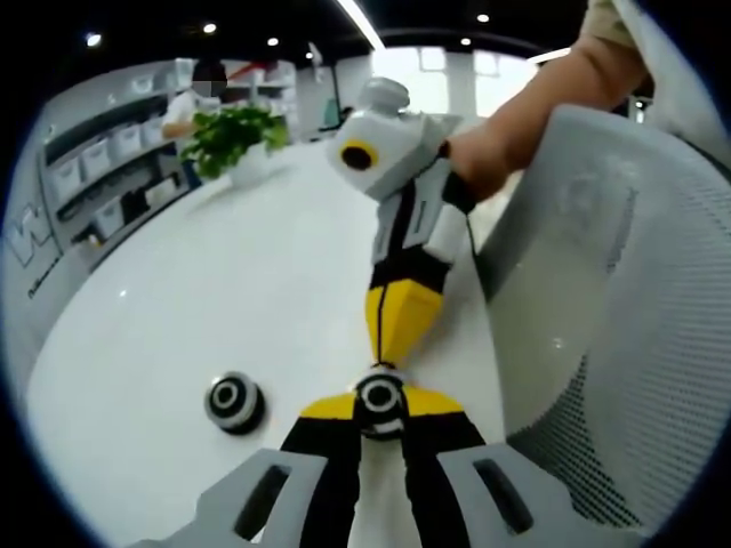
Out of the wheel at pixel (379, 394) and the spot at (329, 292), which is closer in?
The wheel at pixel (379, 394)
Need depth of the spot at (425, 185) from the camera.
About 147 millimetres
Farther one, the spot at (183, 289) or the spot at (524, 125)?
The spot at (183, 289)
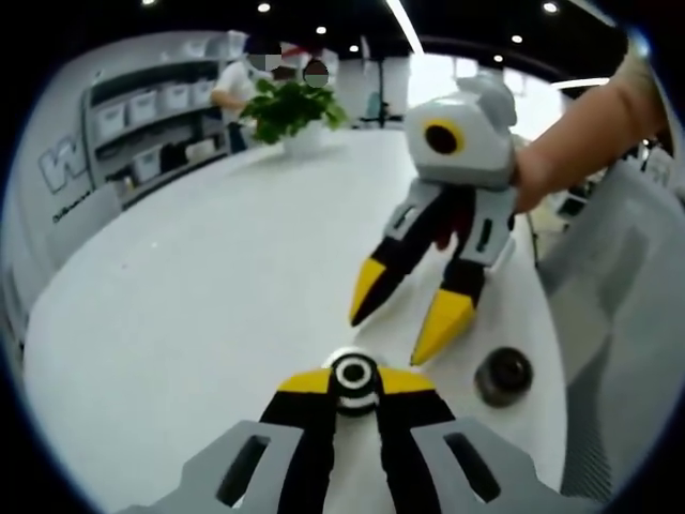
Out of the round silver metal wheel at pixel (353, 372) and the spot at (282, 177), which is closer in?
The round silver metal wheel at pixel (353, 372)
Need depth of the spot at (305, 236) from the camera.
About 281 millimetres
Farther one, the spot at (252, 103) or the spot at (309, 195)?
The spot at (252, 103)
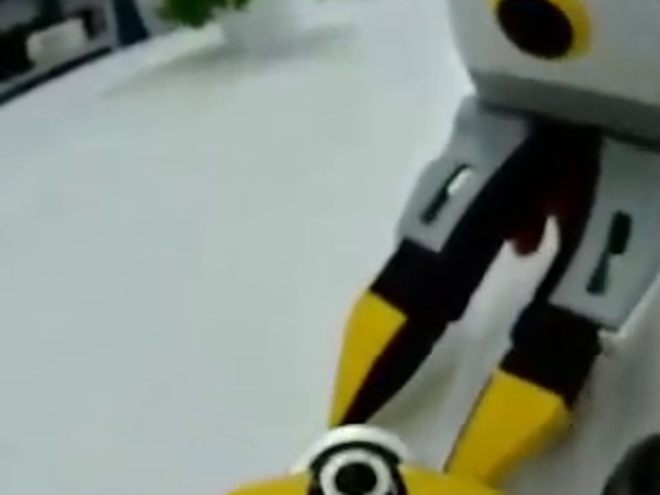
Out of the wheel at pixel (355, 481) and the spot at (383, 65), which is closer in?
The wheel at pixel (355, 481)
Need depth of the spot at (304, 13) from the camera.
About 1133 millimetres
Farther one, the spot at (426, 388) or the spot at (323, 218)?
The spot at (323, 218)
